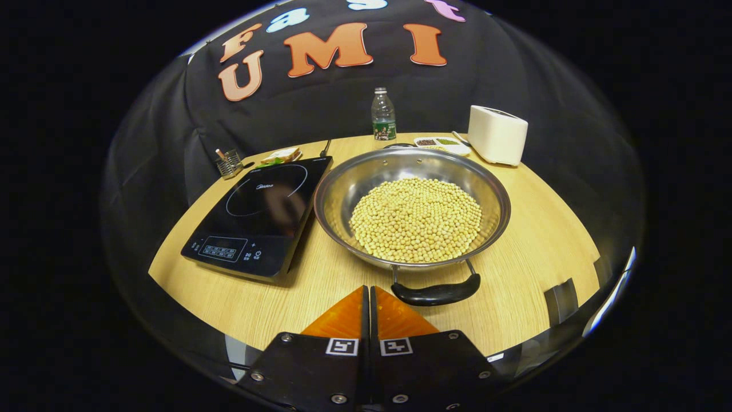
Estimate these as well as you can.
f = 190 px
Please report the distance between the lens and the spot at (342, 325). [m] Looks like 0.09m.
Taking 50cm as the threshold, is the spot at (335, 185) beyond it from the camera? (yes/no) No.
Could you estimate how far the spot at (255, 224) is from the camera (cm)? Looks like 24cm.
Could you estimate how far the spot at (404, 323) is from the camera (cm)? Depth: 9cm.
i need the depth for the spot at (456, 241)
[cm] I'd say 21cm.
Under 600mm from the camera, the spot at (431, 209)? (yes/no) Yes.
